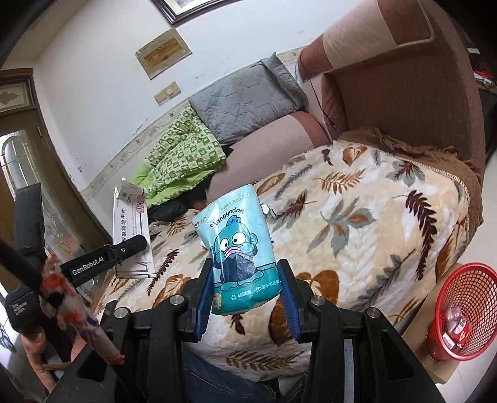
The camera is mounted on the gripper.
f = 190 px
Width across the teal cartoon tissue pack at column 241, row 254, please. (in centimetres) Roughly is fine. My estimate is 4 centimetres.
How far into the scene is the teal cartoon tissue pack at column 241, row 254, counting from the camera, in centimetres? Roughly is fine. It's about 11 centimetres away.
